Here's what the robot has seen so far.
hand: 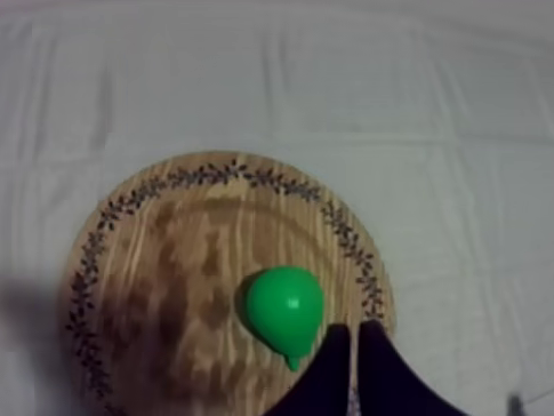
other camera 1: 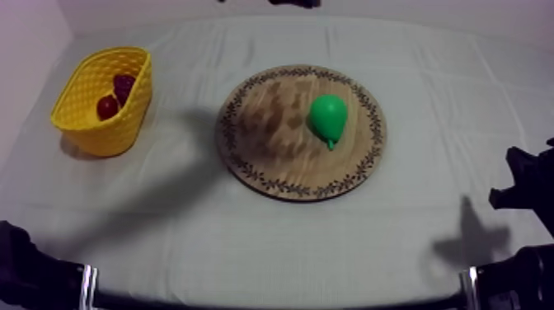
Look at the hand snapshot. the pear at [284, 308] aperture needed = 3.2 inches
